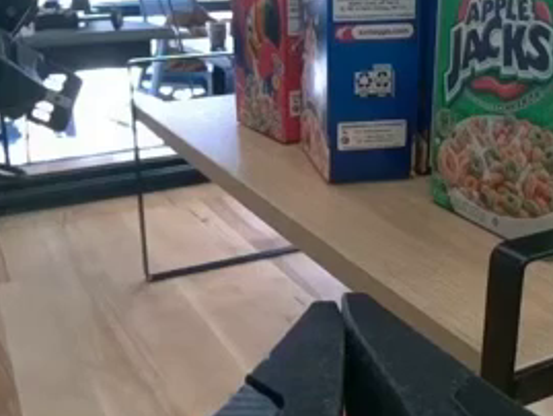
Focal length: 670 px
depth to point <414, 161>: 319 mm
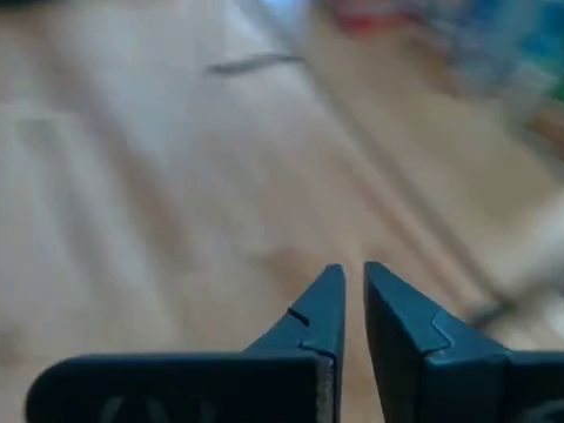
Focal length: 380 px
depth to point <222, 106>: 464 mm
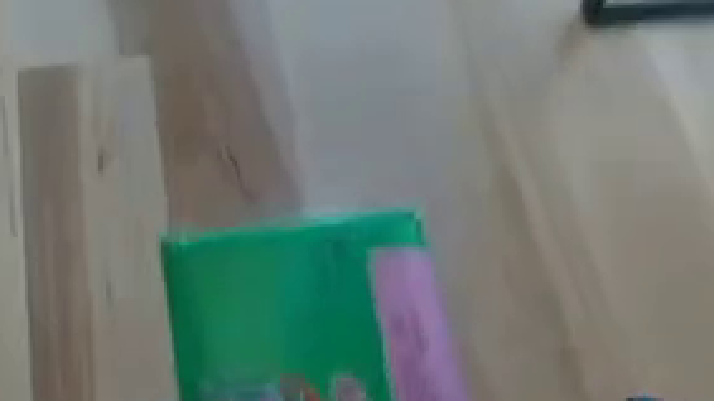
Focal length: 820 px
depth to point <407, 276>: 118 mm
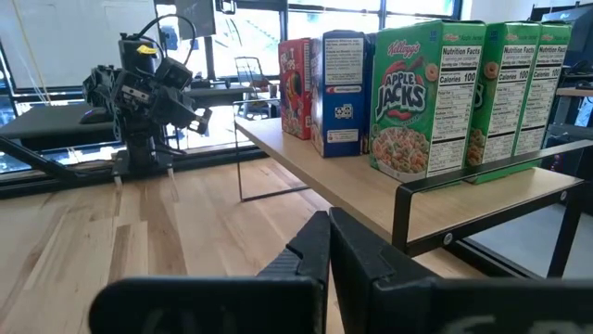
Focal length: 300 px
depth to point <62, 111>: 1080 mm
